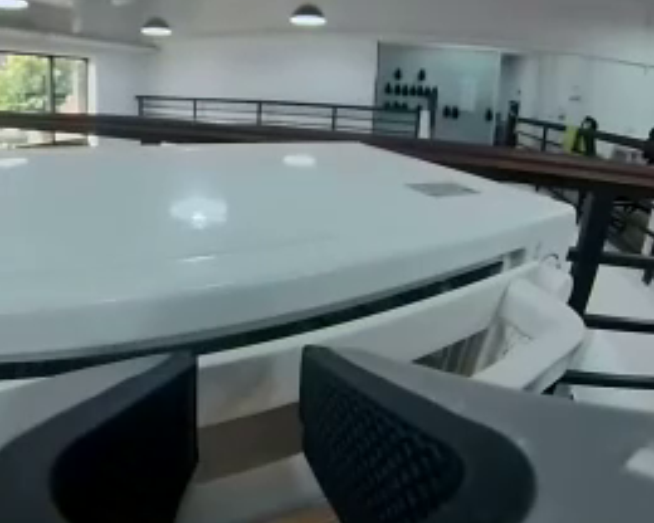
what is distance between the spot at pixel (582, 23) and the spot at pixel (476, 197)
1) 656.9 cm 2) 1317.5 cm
1
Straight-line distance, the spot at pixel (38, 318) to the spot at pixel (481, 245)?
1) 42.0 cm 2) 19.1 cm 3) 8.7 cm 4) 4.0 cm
2
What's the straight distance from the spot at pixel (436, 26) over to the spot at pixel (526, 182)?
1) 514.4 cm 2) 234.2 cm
1
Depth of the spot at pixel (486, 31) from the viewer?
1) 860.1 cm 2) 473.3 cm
2
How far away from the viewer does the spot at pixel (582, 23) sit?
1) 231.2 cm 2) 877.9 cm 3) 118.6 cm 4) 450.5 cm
4
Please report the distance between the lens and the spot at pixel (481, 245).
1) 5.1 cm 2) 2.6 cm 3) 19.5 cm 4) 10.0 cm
3
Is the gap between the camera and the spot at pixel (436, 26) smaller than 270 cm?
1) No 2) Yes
1
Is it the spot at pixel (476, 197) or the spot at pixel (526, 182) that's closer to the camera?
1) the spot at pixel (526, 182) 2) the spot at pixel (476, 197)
2
